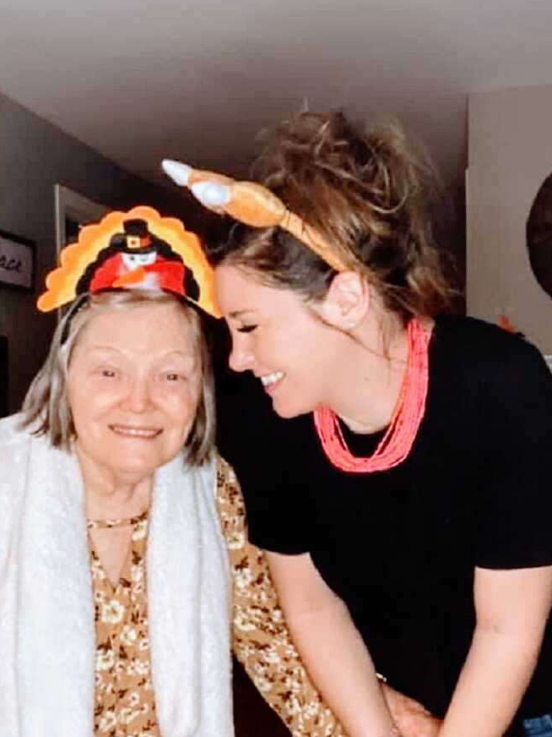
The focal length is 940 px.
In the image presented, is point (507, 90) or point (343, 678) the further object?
point (507, 90)

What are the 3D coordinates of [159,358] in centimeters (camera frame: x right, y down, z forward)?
(-14, -1, 111)

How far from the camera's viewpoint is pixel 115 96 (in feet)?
9.42

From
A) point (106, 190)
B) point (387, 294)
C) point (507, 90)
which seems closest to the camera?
point (387, 294)

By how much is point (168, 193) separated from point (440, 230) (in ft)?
10.8

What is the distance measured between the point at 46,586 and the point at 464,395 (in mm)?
528

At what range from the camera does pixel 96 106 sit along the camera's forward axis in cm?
298

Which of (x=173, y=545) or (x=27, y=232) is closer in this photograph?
(x=173, y=545)

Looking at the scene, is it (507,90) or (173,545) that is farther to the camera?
(507,90)

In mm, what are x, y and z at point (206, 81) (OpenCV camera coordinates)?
(-198, -810, 2710)

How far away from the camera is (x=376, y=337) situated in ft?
3.53

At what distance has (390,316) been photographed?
1082 millimetres

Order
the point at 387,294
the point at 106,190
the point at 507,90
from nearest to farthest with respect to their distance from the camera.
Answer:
1. the point at 387,294
2. the point at 507,90
3. the point at 106,190

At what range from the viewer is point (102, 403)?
1.09 metres

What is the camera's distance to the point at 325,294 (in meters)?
1.01

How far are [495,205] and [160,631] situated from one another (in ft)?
7.17

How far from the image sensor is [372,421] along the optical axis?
1.09 meters

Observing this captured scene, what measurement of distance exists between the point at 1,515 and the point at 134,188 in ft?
9.92

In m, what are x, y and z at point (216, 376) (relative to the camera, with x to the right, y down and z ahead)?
(-0.08, 0.01, 1.28)

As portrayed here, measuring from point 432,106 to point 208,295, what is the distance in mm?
2145

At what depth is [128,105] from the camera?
2.95 metres

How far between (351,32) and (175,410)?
157 cm

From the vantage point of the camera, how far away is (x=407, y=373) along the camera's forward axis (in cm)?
108
